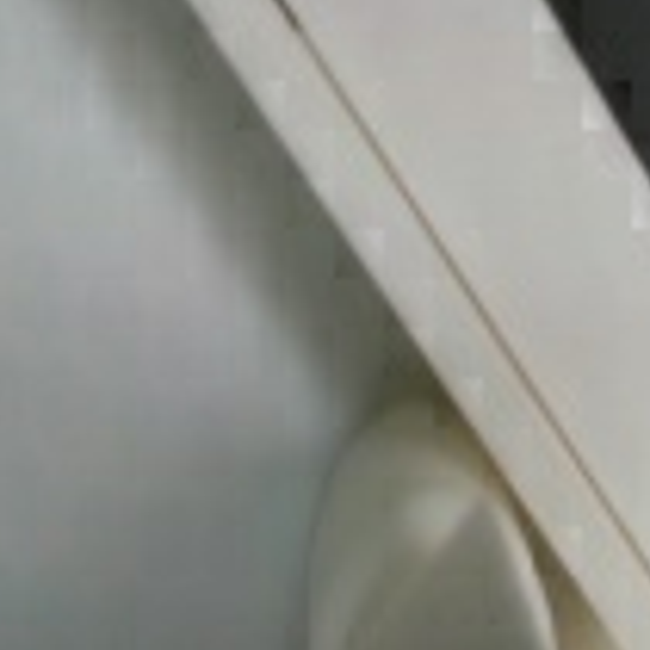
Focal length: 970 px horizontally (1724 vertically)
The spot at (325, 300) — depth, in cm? 14.4 cm
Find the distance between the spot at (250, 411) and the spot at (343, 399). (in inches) 0.5 in
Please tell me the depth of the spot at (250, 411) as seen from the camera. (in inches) 5.7 in
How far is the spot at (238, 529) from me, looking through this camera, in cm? 14.7 cm
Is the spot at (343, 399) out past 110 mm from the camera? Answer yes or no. yes
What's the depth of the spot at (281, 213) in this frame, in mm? 142 mm
